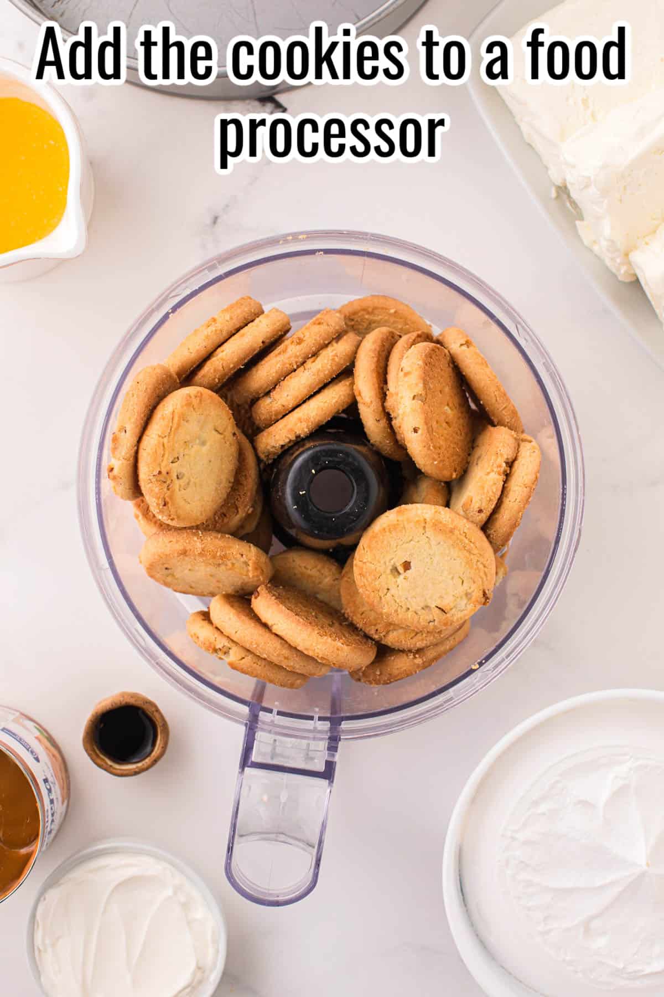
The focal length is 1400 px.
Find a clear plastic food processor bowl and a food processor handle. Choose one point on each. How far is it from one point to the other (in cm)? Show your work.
Clear plastic food processor bowl: at (327, 700), depth ≈ 59.1 cm
Food processor handle: at (280, 811), depth ≈ 56.5 cm
Offset in the image plane ≈ 4.5 cm
Depth offset = 59.1 − 56.5 = 2.6 cm
Distance = √(offset in the image plane² + depth offset²) = √(4.5² + 2.6²) = 5.2 cm
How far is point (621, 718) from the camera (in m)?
0.586
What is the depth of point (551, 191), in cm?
61.1
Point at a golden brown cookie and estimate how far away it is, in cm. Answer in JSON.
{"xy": [188, 457], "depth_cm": 53.5}
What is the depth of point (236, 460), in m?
0.558
